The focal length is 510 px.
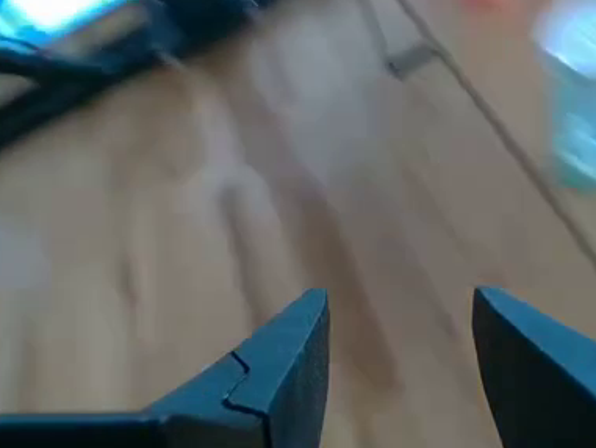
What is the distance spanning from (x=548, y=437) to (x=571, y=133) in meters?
0.113

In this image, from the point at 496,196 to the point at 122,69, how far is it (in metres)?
0.452

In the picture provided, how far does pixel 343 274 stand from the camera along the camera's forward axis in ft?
1.200

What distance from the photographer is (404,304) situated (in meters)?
0.335

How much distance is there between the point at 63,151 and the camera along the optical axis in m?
0.586

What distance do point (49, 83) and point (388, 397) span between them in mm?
498

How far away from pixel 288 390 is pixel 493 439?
25.6 centimetres

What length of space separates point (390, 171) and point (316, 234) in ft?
0.249

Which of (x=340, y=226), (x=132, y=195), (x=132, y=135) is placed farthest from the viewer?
(x=132, y=135)

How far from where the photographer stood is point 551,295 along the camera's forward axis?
29.8 cm

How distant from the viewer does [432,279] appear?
336 mm

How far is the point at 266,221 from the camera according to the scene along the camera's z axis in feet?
1.378

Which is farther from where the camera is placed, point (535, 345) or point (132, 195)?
point (132, 195)

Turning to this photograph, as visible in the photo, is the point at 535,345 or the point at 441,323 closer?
the point at 535,345

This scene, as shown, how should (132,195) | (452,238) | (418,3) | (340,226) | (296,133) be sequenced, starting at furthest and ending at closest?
(132,195)
(296,133)
(340,226)
(452,238)
(418,3)

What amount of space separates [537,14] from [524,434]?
20.9cm

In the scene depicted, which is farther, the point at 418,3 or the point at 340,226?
the point at 340,226

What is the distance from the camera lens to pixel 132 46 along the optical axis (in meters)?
0.609

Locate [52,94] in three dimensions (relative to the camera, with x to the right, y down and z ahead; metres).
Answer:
(-0.283, -0.151, 0.627)

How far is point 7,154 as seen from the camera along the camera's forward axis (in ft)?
2.059

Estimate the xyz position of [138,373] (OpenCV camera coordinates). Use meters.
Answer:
(-0.117, 0.112, 0.397)

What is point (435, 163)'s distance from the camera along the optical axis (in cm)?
38.0

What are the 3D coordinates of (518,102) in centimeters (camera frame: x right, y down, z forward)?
(9.1, -5.0, 19.8)
